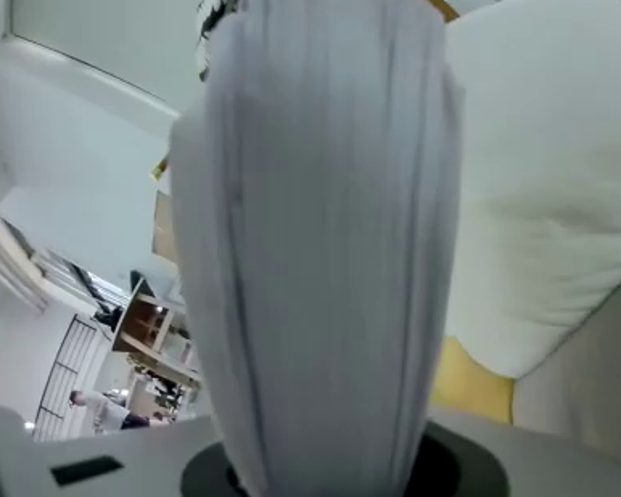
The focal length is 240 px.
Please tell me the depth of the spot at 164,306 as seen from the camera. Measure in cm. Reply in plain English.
The spot at 164,306 has a depth from the camera of 179.3 cm.
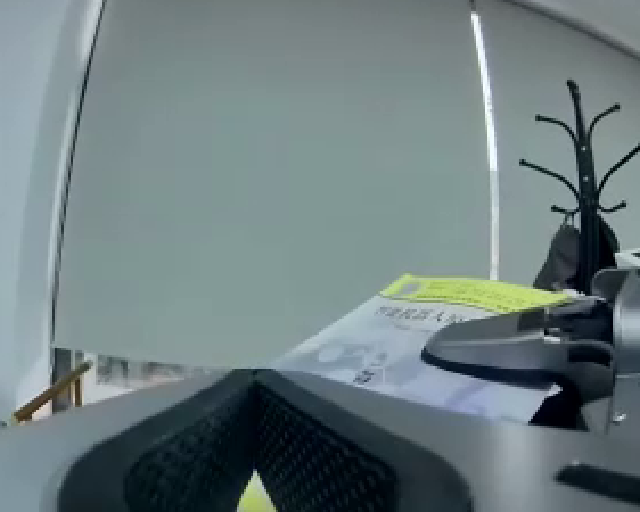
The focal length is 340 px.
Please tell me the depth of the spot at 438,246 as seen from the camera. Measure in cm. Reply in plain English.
The spot at 438,246 has a depth from the camera of 135.6 cm.
